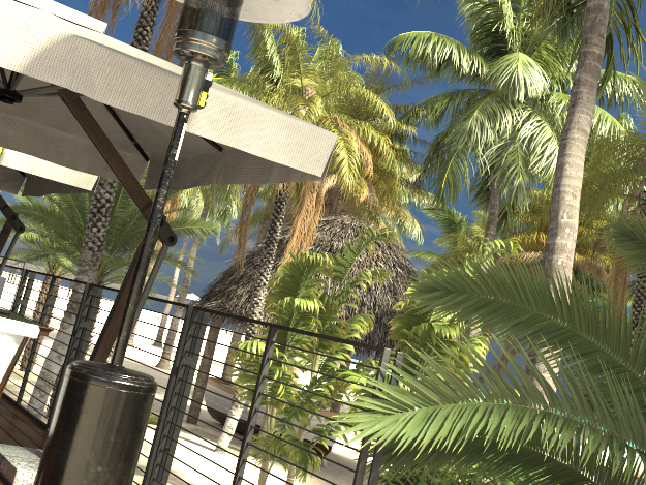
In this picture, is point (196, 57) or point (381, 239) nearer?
point (196, 57)

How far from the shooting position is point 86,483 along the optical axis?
2.97 metres

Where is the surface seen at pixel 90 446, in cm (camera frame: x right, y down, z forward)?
(-73, 64, 298)

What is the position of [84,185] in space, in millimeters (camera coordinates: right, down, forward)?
(-1795, -431, 6939)

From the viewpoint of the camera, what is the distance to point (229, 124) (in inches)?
151

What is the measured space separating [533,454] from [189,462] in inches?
554

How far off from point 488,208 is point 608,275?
5.27 m

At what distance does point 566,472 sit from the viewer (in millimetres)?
4752

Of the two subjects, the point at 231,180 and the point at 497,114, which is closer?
the point at 231,180

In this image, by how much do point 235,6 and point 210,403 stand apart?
23834mm

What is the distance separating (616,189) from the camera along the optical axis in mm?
19965

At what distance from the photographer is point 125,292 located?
484cm

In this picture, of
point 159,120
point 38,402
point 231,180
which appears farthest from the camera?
point 38,402

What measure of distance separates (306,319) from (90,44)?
9.38m

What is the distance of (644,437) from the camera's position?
11.7ft

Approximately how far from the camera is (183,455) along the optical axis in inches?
731

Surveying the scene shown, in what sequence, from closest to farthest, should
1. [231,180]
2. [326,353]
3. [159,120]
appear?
[159,120], [231,180], [326,353]

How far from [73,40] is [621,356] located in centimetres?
288

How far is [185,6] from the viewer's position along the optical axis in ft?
10.9

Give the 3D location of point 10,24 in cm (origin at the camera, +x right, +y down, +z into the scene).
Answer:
(-115, -81, 337)

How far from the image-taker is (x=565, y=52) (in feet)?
91.2

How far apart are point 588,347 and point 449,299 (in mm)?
726

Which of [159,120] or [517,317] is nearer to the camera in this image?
[159,120]
